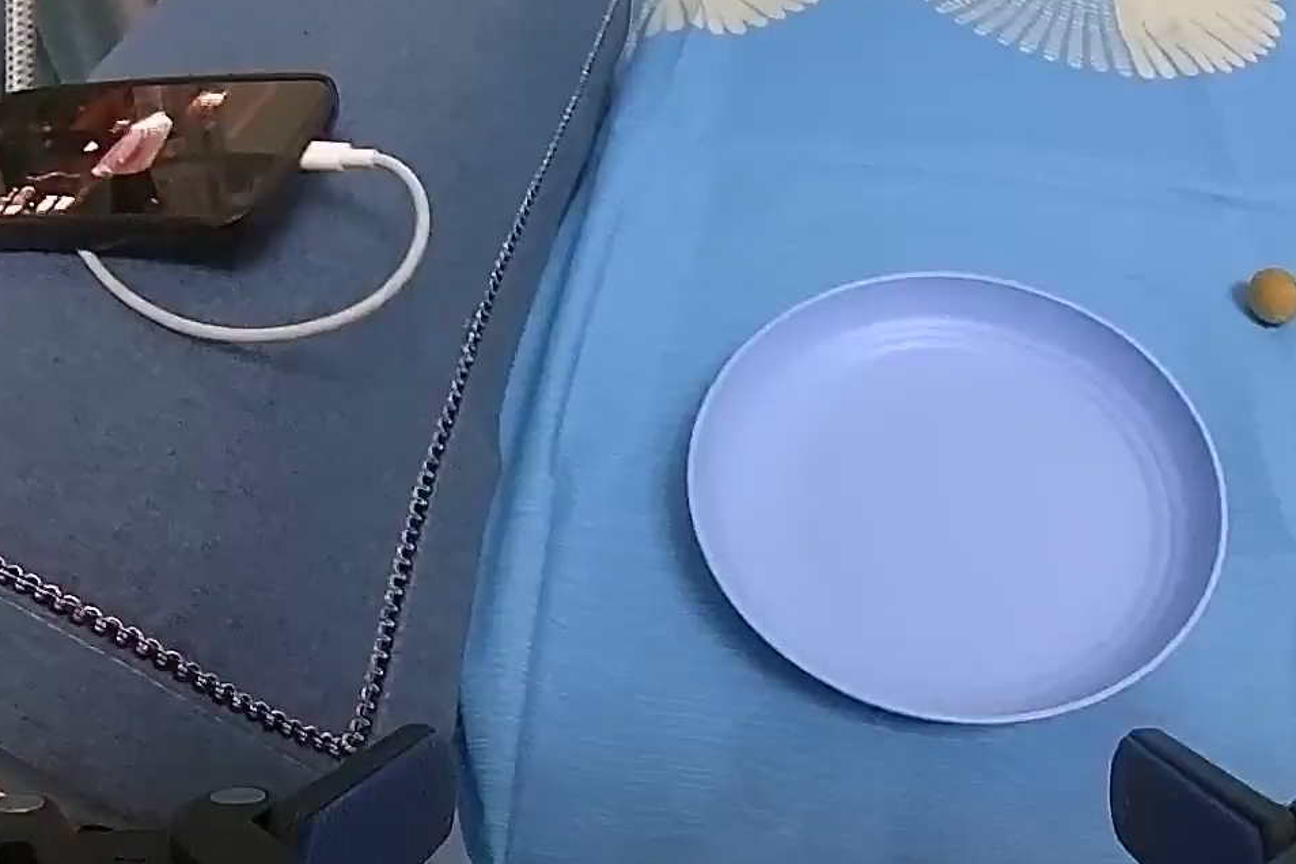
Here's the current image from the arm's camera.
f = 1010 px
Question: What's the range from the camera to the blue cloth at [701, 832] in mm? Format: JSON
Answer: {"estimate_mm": 312}

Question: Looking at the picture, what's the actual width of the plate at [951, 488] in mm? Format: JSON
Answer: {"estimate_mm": 201}

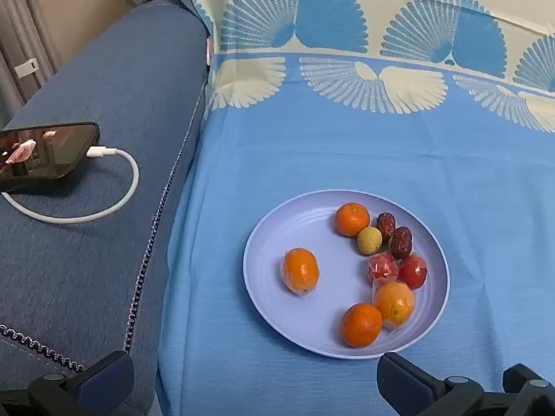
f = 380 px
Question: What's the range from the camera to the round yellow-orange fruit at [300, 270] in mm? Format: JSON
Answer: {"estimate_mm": 339}

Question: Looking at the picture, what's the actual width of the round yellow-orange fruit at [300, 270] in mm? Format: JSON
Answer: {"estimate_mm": 35}

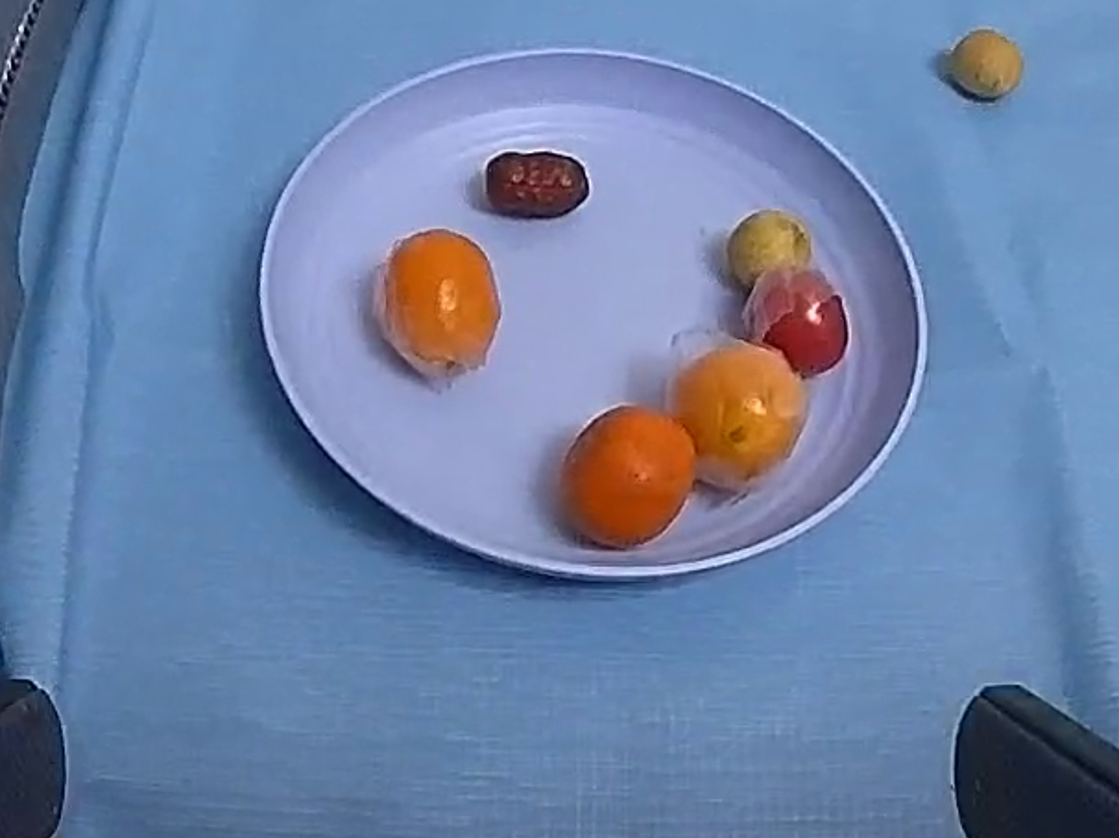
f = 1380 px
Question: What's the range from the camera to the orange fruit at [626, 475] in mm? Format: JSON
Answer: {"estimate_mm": 362}

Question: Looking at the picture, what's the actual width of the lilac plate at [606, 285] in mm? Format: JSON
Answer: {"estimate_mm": 200}

